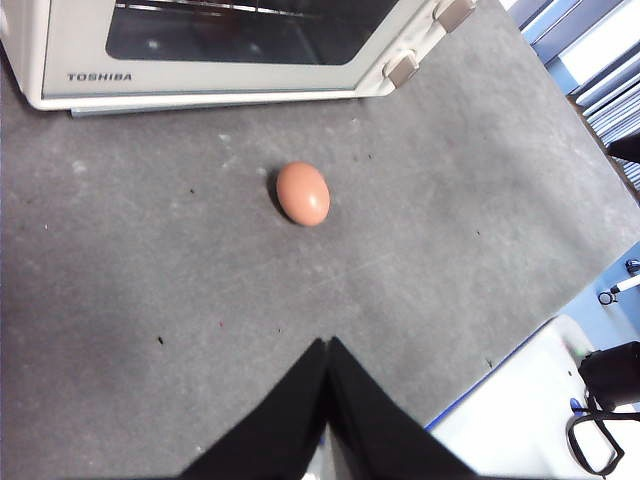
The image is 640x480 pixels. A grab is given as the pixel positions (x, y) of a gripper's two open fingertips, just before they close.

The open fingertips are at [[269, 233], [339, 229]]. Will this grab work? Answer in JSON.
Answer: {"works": false, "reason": "slips"}

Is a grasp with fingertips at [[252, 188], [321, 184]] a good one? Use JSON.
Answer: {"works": true}

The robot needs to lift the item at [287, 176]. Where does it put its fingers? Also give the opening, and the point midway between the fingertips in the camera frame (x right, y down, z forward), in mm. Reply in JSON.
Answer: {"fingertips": [[280, 160], [317, 242]], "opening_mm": 86, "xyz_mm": [-26, -37, 410]}

